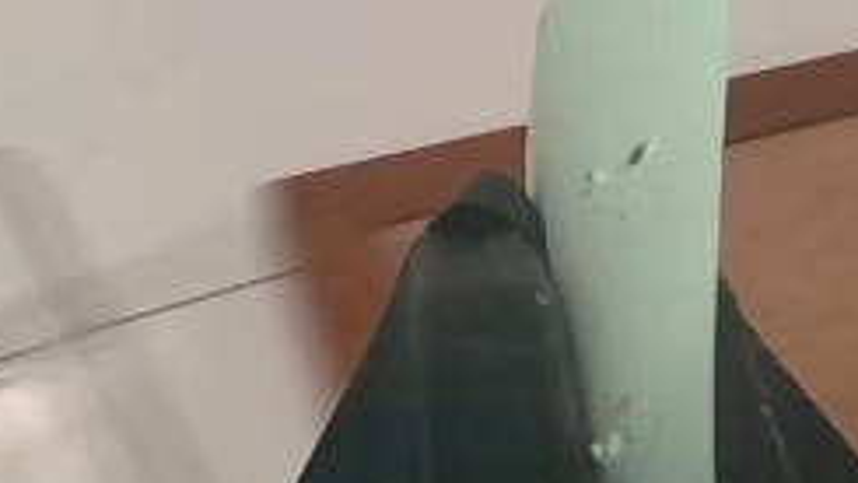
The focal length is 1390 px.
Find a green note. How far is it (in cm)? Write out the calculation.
Position in the image: (635, 197)
Edges: (548, 232), (720, 237)
Apparent size = √((720 − 548)² + (237 − 232)²) = 172 px
Actual size ≈ 1.0 cm
Depth = focal length × actual size / apparent size = 1390 × 1.0 / 172 = 8.1 cm
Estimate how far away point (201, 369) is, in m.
0.251
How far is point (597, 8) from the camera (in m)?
0.093
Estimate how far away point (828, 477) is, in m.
0.069
